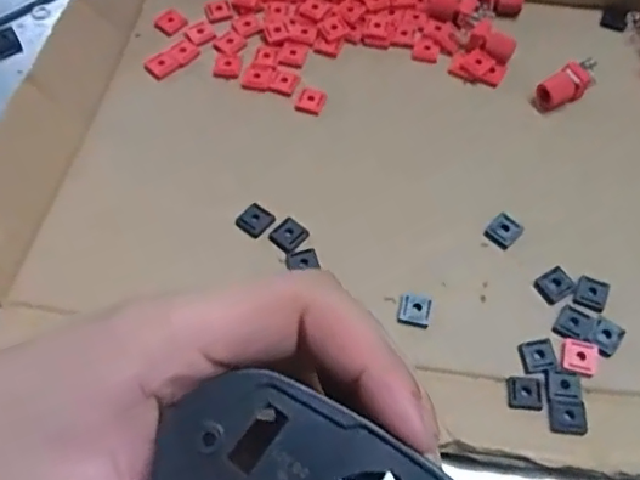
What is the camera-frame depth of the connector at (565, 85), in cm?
34.5
